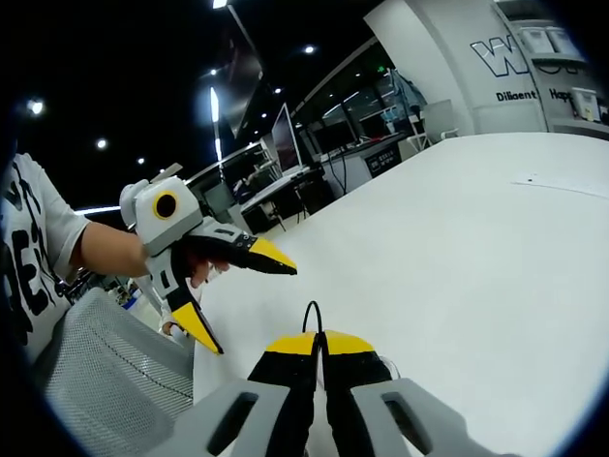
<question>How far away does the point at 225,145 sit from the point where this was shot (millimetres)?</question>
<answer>4409 mm</answer>
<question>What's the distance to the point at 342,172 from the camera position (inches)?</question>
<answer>83.6 in</answer>
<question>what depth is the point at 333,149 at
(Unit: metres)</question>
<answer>2.465 m</answer>
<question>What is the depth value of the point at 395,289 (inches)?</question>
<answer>7.5 in</answer>
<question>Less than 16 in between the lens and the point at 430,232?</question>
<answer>Yes</answer>
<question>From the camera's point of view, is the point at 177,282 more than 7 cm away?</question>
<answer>Yes</answer>
